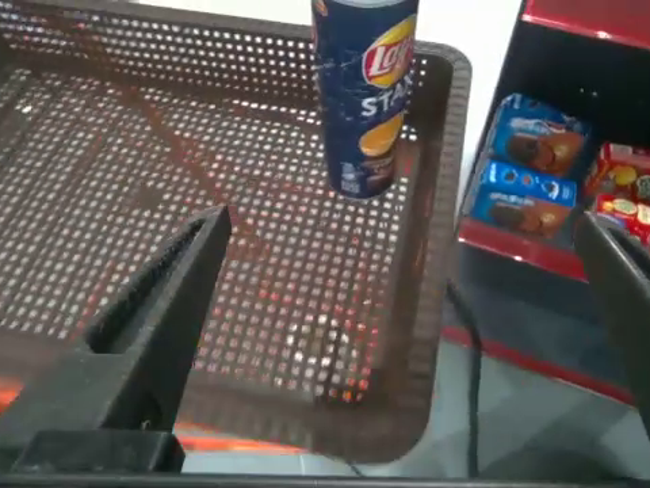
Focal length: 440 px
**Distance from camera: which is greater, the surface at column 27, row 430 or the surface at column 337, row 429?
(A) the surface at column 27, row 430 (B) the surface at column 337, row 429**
B

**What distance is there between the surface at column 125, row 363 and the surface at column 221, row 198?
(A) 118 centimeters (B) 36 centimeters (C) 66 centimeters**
B

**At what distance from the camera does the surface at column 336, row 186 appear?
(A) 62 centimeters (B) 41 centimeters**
B

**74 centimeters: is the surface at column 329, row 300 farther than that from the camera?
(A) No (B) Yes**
A

